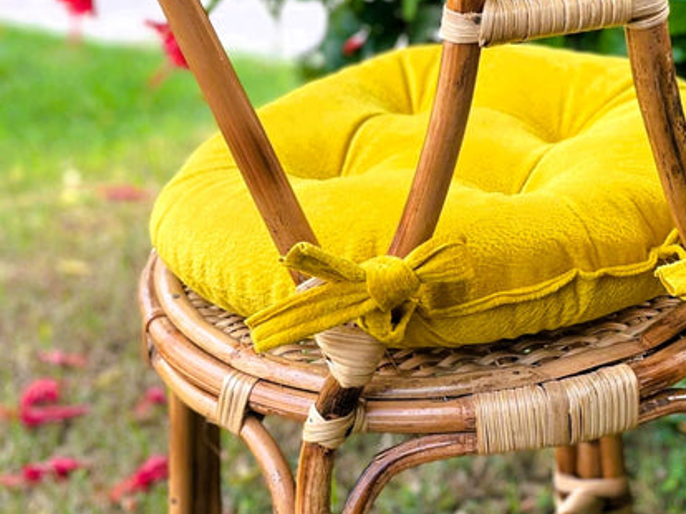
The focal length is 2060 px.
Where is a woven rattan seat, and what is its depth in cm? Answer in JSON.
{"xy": [406, 362], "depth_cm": 102.6}
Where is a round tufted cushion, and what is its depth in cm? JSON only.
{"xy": [504, 194], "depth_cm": 108.1}
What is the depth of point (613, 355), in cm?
101.3
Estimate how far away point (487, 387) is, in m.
0.994
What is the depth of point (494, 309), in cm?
98.9
